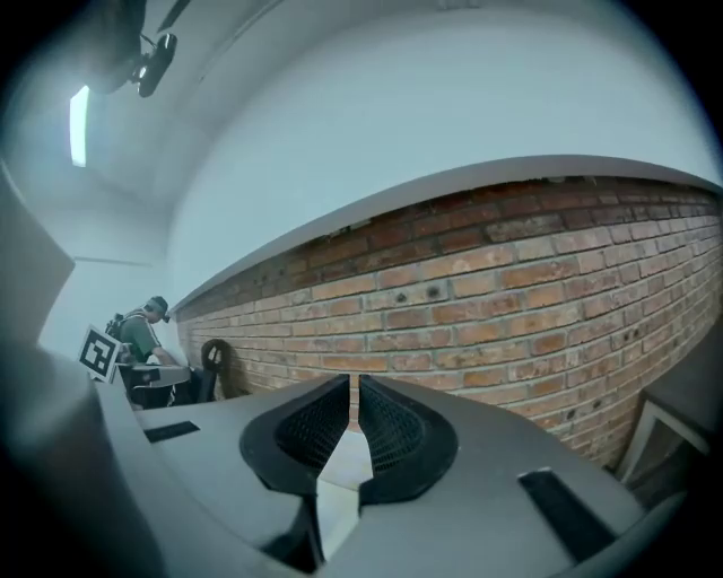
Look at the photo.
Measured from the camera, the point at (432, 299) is 16.5 inches away.
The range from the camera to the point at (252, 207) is 21.1 inches.
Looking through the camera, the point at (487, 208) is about 14.1 inches away.
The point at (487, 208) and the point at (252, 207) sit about 29.6 inches from each other.
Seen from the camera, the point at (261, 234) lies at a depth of 19.6 inches.
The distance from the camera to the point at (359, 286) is 19.9 inches.
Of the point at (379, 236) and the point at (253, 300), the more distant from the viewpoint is the point at (253, 300).
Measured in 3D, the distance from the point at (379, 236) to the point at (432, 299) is 9.1 inches.
